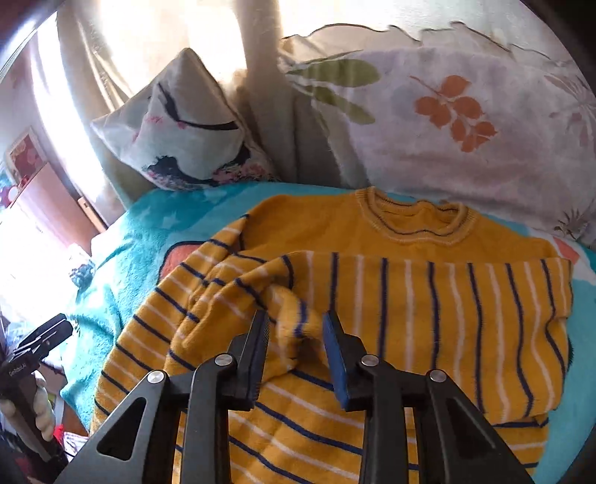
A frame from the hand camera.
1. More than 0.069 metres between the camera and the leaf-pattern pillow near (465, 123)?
Yes
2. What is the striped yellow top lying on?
A turquoise blanket
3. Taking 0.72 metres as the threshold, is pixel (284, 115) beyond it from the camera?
No
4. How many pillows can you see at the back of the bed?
There are two pillows.
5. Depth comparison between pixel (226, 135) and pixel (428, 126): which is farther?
Pixel (226, 135)
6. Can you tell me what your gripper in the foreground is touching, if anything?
The striped mustard-yellow top
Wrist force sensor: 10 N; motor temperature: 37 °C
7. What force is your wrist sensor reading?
10 N
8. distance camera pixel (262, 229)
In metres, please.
0.261 metres
